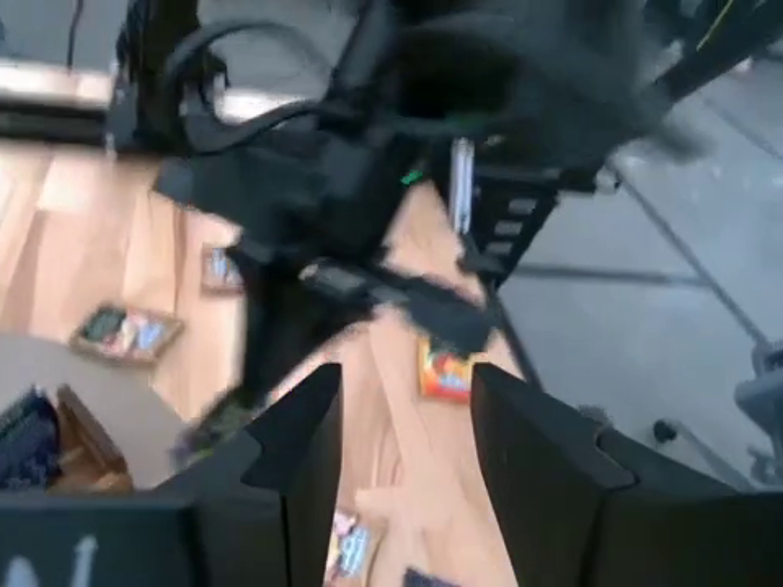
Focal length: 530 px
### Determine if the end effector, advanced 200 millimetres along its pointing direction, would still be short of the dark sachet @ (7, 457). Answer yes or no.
no

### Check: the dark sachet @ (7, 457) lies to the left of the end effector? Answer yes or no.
yes

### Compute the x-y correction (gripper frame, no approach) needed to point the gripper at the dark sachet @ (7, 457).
left 220 millimetres and down 138 millimetres

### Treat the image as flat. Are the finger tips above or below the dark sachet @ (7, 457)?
above

